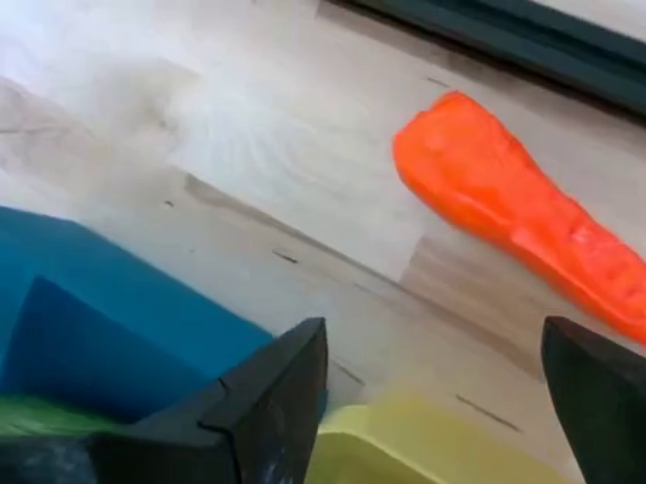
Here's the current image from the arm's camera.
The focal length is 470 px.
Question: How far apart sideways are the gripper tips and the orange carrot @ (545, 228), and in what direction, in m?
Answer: Right by 0.042 metres.

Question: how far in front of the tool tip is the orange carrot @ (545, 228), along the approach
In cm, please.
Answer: Approximately 5.6 centimetres.

